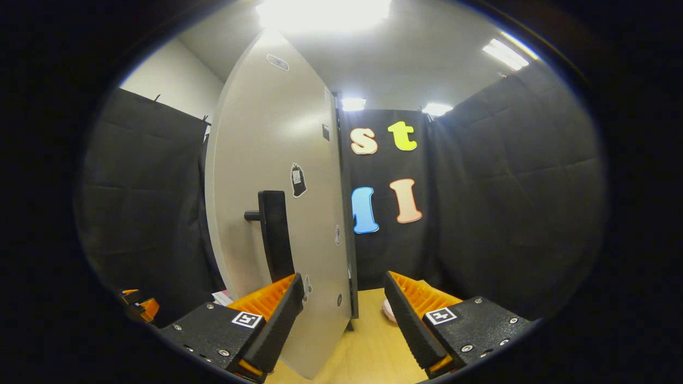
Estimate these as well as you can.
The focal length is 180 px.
How far from the camera would you say pixel column 380, row 99 is, in cm? Answer in JSON. Answer: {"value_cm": 225.6}
How far from the camera would you say pixel column 362, row 94 is, in cm? Answer in JSON. Answer: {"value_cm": 225.3}
How far from the camera would you say pixel column 421, row 111 is, in cm? Answer in JSON. Answer: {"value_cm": 117.7}
How far from the camera would you say pixel column 392, row 197 is, in cm? Answer in JSON. Answer: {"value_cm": 101.0}
How far from the camera would you say pixel column 397, row 149 is, in cm? Answer in JSON. Answer: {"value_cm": 108.7}
How far from the camera would you say pixel column 486, row 220 is, in cm? Answer in JSON. Answer: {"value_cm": 64.2}
